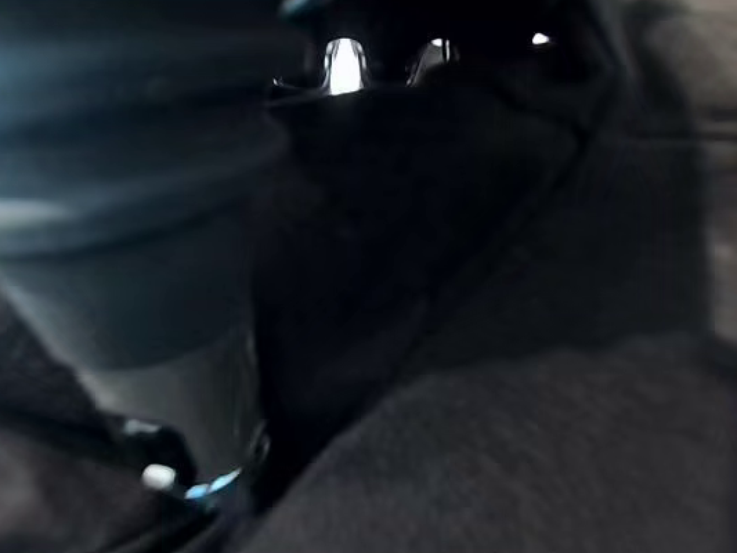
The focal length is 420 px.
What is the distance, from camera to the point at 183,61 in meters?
0.053

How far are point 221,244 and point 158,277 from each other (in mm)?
11

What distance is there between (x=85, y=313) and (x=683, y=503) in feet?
0.363

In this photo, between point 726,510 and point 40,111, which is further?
point 726,510

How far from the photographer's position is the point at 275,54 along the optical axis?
6.0 centimetres

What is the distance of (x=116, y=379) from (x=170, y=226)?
0.032 m

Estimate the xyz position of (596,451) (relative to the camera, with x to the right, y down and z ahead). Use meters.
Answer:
(0.047, 0.036, 0.088)

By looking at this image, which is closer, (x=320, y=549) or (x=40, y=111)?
(x=40, y=111)

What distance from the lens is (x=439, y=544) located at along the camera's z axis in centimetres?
7.7

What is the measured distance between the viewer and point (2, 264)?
5.7 centimetres

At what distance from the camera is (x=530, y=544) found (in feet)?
0.257

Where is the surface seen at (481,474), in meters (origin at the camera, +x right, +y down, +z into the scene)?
(0.023, 0.040, 0.085)

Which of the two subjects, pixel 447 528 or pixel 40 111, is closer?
pixel 40 111

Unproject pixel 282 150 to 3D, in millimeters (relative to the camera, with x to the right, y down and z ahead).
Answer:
(-14, -21, 68)

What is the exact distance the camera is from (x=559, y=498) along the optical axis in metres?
0.083

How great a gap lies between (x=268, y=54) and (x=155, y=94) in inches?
0.66

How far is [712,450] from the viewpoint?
0.086m

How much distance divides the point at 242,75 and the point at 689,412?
0.382ft

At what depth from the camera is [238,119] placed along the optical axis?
0.063 m

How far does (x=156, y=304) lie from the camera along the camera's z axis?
0.067 meters

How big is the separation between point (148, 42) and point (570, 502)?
10.3 centimetres
